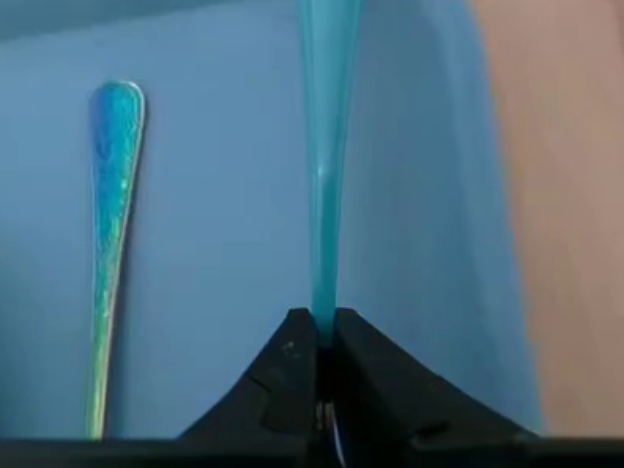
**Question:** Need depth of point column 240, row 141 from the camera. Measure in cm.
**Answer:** About 16.2 cm.

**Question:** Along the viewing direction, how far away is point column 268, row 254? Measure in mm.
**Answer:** About 152 mm.

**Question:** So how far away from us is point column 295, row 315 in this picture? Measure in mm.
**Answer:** About 103 mm.

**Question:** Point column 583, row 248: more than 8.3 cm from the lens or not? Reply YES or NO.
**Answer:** YES.

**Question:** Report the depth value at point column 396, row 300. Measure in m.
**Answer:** About 0.143 m.

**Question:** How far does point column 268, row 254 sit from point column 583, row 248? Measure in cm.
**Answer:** About 8.7 cm.

